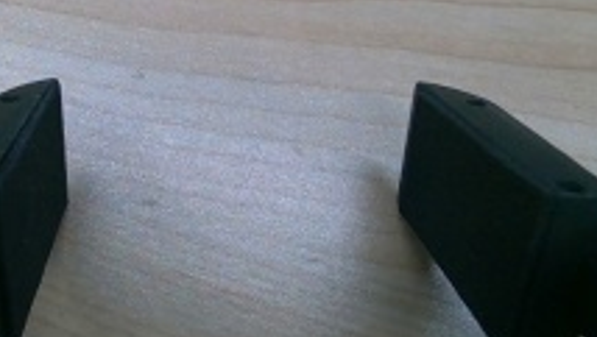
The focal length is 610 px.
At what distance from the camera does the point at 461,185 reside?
8.5 centimetres

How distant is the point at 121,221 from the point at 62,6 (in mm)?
49

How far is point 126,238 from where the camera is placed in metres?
0.101

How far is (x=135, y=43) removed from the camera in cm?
11.6

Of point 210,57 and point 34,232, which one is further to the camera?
point 210,57

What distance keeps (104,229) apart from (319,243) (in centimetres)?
3.6

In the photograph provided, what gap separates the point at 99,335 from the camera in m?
0.094

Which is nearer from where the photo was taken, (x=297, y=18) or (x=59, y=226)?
(x=59, y=226)

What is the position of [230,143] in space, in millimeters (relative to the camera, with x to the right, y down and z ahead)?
(-13, -5, 111)

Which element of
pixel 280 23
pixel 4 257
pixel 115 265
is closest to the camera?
pixel 4 257

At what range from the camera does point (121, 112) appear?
0.109 m

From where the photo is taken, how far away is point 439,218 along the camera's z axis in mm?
90

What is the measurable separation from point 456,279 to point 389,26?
0.196 feet

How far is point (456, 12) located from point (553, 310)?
0.243ft

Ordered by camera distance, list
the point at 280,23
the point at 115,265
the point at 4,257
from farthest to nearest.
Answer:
the point at 280,23, the point at 115,265, the point at 4,257

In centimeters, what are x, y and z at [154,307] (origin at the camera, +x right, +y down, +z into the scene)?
(-2.3, 2.2, 9.7)

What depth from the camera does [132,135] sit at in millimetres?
108

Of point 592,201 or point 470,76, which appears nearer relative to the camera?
point 592,201

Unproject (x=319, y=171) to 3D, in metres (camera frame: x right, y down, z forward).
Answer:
(0.003, 0.000, 0.112)

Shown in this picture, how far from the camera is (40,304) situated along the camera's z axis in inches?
3.68

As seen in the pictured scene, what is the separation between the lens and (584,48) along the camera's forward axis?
13.3 cm

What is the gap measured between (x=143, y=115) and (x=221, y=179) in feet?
0.063

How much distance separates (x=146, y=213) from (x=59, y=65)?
3.5 centimetres
